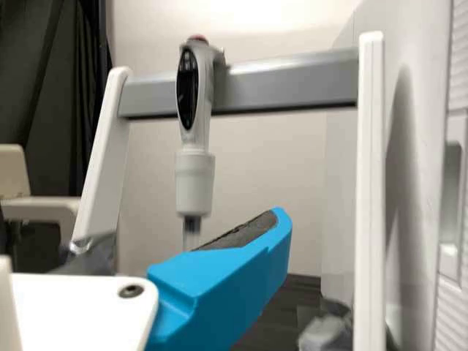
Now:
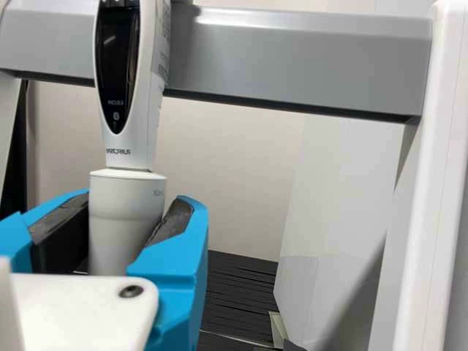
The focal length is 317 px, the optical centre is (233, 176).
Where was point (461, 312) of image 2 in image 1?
[415, 221]
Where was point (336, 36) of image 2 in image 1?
[305, 67]
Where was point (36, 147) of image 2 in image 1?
hidden
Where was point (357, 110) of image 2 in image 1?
[321, 103]
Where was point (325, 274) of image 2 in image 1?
[348, 246]
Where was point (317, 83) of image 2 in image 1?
[297, 93]
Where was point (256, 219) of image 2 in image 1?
[305, 243]
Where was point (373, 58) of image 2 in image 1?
[327, 75]
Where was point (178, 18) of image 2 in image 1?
[218, 73]
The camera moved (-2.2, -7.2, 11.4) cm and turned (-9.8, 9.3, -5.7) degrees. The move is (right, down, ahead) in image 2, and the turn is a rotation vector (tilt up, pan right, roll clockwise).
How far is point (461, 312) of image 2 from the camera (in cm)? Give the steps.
Match in image 1: (415, 221)
Lens distortion: small
Corrected for the turn = (415, 221) rotated by (9.8, -9.3, 5.7) degrees = (348, 179)
Disparity in y = 179 - 312 = -133 px
Pixels from centre = 179 - 176 = 3 px
Depth = (focal length × move down - pixels from centre × move ahead) / disparity = (317 × (-7.2) - 3 × 11.4) / (-133) = (-2282.4 - 34.2) / (-133) = -2316.6 / (-133) = 17.4 cm
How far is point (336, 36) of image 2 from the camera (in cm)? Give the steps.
Match in image 1: (305, 67)
Lens distortion: small
Corrected for the turn = (305, 67) rotated by (9.8, -9.3, 5.7) degrees = (269, 12)
Disparity in x = 269 - 336 = -67 px
Pixels from centre = 269 - 233 = 36 px
Depth = (focal length × move right - pixels from centre × move ahead) / disparity = (317 × (-2.2) - 36 × 11.4) / (-67) = (-697.4 - 410.4) / (-67) = -1107.8 / (-67) = 16.5 cm
